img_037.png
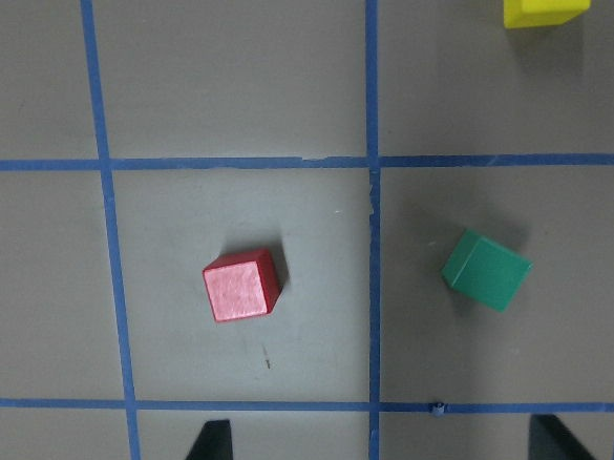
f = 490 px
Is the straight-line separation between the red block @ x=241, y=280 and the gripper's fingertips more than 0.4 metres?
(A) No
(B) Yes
A
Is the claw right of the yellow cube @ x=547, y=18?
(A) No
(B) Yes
A
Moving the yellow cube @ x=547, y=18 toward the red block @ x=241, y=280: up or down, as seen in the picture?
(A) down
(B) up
A
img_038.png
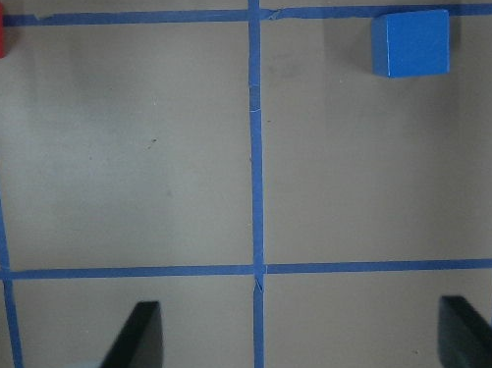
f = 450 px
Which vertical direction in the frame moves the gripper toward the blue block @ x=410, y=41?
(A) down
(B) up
B
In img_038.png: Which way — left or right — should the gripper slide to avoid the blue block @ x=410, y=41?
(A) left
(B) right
A
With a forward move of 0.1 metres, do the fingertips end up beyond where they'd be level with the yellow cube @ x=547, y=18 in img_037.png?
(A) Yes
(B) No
B
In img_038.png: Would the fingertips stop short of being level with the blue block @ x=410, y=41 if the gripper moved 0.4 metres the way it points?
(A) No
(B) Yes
A
